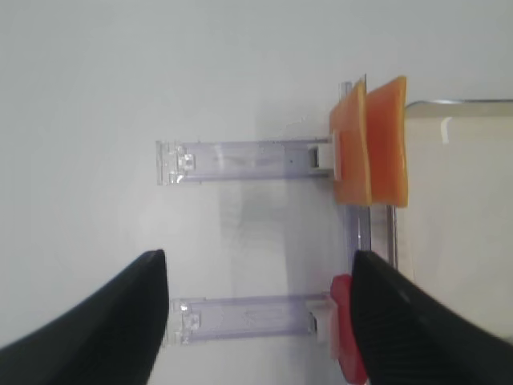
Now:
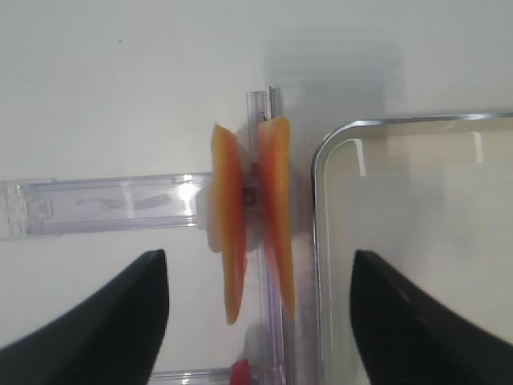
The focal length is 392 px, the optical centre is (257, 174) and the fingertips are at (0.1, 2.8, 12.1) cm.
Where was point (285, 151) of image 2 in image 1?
[403, 98]
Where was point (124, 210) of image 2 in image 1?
[247, 166]
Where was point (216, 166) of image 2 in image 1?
[358, 108]
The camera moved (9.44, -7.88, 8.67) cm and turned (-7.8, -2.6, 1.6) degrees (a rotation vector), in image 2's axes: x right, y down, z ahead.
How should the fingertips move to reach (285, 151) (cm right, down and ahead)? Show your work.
In image 1: (403, 98)
Lens distortion: small
Corrected for the turn = (403, 98) rotated by (7.8, 2.6, -1.6) degrees = (427, 34)
Shift in x = 427 − 285 = 142 px
Pixels from centre = 427 − 257 = 170 px
Depth = (focal length × move right − pixels from centre × move ahead) / shift = (392 × 9.44 − 170 × 8.67) / 142 = (3700.48 − 1473.9) / 142 = 2226.58 / 142 = 15.7 cm
Right of the camera = (x − centre x) × depth / focal length = (285 − 257) × 15.7 / 392 = 1.1 cm
Down from the camera = (y − centre y) × depth / focal length = (151 − 174) × 15.7 / 392 = -0.9 cm
Offset = (right, down, depth) − fingertips = (1.1, -0.9, 15.7) − (0.1, 2.8, 12.1) = (1.0, -3.7, 3.6) cm
Between the fingers? no
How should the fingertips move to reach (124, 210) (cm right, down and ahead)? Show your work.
In image 1: (247, 166)
Lens distortion: small
Corrected for the turn = (247, 166) rotated by (7.8, 2.6, -1.6) degrees = (264, 112)
Shift in x = 264 − 124 = 140 px
Pixels from centre = 264 − 257 = 7 px
Depth = (focal length × move right − pixels from centre × move ahead) / shift = (392 × 9.44 − 7 × 8.67) / 140 = (3700.48 − 60.69) / 140 = 3639.79 / 140 = 26.0 cm
Right of the camera = (x − centre x) × depth / focal length = (124 − 257) × 26.0 / 392 = -8.8 cm
Down from the camera = (y − centre y) × depth / focal length = (210 − 174) × 26.0 / 392 = 2.4 cm
Offset = (right, down, depth) − fingertips = (-8.8, 2.4, 26.0) − (0.1, 2.8, 12.1) = (-8.9, -0.4, 13.9) cm
Between the fingers? no
